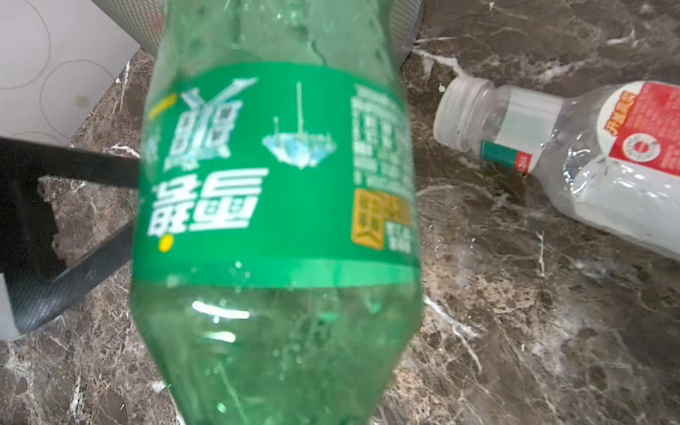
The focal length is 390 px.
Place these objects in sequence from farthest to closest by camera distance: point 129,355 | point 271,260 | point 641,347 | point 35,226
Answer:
point 129,355
point 641,347
point 35,226
point 271,260

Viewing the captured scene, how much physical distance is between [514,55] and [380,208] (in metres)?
0.28

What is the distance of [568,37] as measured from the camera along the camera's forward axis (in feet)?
0.97

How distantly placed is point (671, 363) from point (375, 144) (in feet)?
0.74

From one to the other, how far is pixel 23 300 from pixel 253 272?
0.12 meters

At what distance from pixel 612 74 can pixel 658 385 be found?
0.561 feet

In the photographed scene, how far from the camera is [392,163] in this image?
75mm

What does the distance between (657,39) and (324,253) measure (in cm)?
30.8

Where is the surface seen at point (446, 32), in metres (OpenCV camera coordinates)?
(0.079, -0.131, 0.327)

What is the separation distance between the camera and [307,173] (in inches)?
2.51

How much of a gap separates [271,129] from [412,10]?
0.28 m

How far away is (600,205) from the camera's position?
0.21 metres

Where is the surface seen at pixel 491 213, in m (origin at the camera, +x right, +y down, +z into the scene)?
(0.092, 0.001, 0.267)

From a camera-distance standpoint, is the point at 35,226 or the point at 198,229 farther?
the point at 35,226

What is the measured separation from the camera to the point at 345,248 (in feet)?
0.21

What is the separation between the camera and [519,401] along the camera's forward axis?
0.748 feet

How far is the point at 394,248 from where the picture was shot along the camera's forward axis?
0.230 feet

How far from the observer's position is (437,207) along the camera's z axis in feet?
0.91

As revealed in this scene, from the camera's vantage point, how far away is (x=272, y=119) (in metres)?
0.06

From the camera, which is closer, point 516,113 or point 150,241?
point 150,241

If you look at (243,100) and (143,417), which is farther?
(143,417)

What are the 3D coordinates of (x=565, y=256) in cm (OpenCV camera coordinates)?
(12.5, 2.4, 24.8)

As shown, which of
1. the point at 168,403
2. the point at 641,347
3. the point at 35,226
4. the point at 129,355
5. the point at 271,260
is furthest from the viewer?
the point at 129,355
